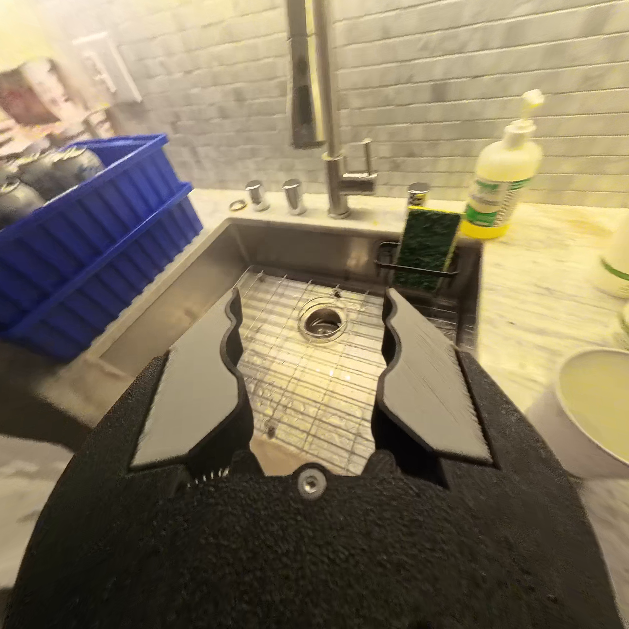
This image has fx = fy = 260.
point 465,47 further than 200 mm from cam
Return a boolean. true
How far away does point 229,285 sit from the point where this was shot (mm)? 731
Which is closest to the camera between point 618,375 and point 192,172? point 618,375
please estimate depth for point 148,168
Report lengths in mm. 491
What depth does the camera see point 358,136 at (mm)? 524
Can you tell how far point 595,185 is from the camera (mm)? 441
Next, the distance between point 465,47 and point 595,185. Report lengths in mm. 310
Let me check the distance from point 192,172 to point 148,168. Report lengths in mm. 302
